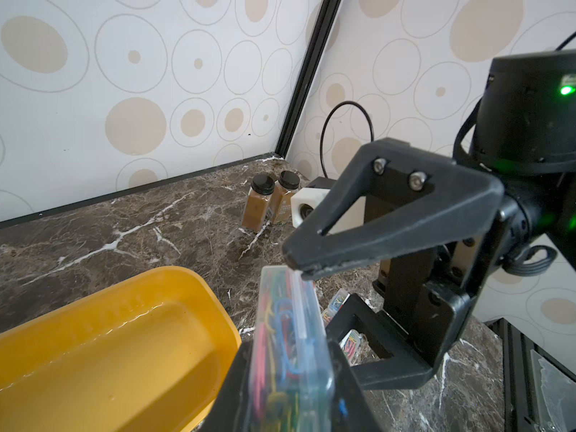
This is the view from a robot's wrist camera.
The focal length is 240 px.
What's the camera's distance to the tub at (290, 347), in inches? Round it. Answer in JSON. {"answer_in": 3}
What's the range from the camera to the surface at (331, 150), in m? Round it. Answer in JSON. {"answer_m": 0.72}
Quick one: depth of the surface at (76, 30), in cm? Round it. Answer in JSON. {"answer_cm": 32}
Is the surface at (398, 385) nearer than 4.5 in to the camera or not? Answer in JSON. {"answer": false}
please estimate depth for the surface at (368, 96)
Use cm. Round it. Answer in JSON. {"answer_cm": 61}
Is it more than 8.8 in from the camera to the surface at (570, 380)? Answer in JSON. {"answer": true}
